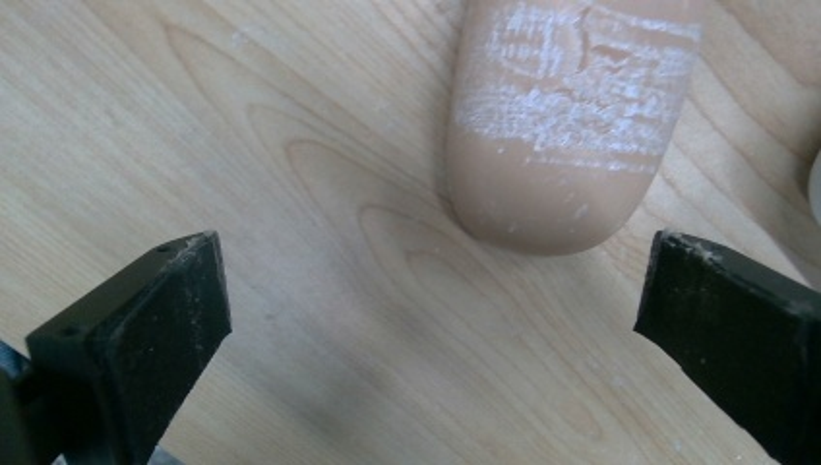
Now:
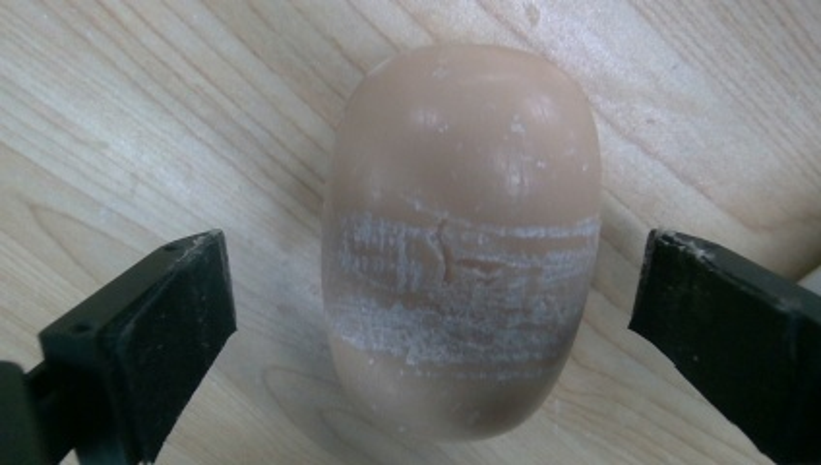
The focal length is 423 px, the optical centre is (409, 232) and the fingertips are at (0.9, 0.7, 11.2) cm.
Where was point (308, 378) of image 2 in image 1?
[402, 218]
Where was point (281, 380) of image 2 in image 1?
[376, 220]
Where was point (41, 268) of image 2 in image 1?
[163, 92]
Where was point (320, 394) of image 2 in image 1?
[410, 235]
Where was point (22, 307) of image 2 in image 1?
[135, 133]
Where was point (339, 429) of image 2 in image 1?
[421, 273]
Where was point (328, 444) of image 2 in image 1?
[408, 289]
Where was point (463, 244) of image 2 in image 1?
[600, 31]
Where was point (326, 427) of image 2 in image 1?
[410, 271]
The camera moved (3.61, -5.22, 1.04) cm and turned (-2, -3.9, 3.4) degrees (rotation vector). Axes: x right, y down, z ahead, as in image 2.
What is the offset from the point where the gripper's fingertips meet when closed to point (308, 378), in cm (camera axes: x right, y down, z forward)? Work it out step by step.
Match in image 1: (402, 218)
Lens distortion: small
With the camera's turn undone = (402, 218) rotated by (2, 3.9, -3.4) degrees = (430, 203)
Parallax in y = 203 − 378 = -175 px
Pixels from centre = 203 − 232 = -29 px
Depth = (focal length × move down − pixels from centre × move ahead) / parallax = (423 × (-5.22) − (-29) × 1.04) / (-175) = (-2208.06 − (-30.16)) / (-175) = -2177.9 / (-175) = 12.4 cm
Right of the camera = (x − centre x) × depth / focal length = (308 − 409) × 12.4 / 423 = -3.0 cm
Down from the camera = (y − centre y) × depth / focal length = (378 − 232) × 12.4 / 423 = 4.3 cm
From the fingertips = (right, down, depth) − fingertips = (-3.0, 4.3, 12.4) − (0.9, 0.7, 11.2) = (-3.9, 3.6, 1.2) cm
Between the fingers? no
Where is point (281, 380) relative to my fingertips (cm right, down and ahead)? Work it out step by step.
Match in image 1: (376, 220)
Lens distortion: small
With the camera's turn undone = (376, 220) rotated by (2, 3.9, -3.4) degrees = (404, 206)
Parallax in y = 206 − 380 = -174 px
Pixels from centre = 206 − 232 = -26 px
Depth = (focal length × move down − pixels from centre × move ahead) / parallax = (423 × (-5.22) − (-26) × 1.04) / (-174) = (-2208.06 − (-27.04)) / (-174) = -2181.02 / (-174) = 12.5 cm
Right of the camera = (x − centre x) × depth / focal length = (281 − 409) × 12.5 / 423 = -3.8 cm
Down from the camera = (y − centre y) × depth / focal length = (380 − 232) × 12.5 / 423 = 4.4 cm
From the fingertips = (right, down, depth) − fingertips = (-3.8, 4.4, 12.5) − (0.9, 0.7, 11.2) = (-4.7, 3.7, 1.3) cm
Between the fingers? no
